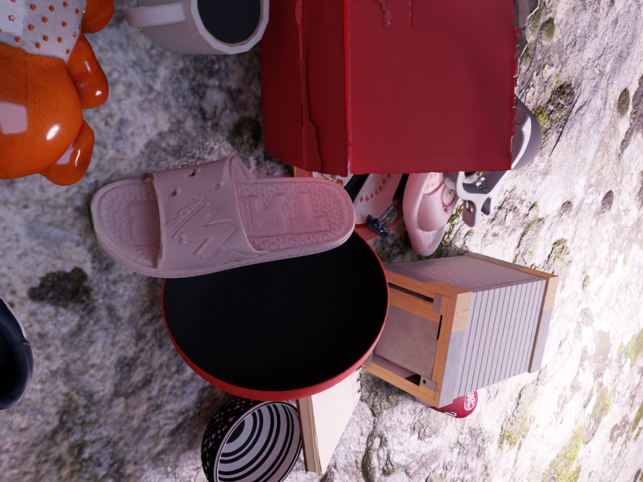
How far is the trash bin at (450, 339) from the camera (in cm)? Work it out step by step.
Edges: (365, 362), (541, 362)
Real size parallel to the image plane ≈ 24.4 cm
Size in the image = 541 - 365 = 176 px
Focal length ≈ 610 px
Distance from the camera = focal length * real size / size in the image = 610 * 24.4 / 176 = 84.6 cm
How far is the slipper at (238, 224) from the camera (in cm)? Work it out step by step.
Edges: (97, 240), (347, 193)
Real size parallel to the image plane ≈ 22.5 cm
Size in the image = sqrt((347 - 97)^2 + (240 - 193)^2) = 254 px
Distance from the camera = focal length * real size / size in the image = 610 * 22.5 / 254 = 54.0 cm
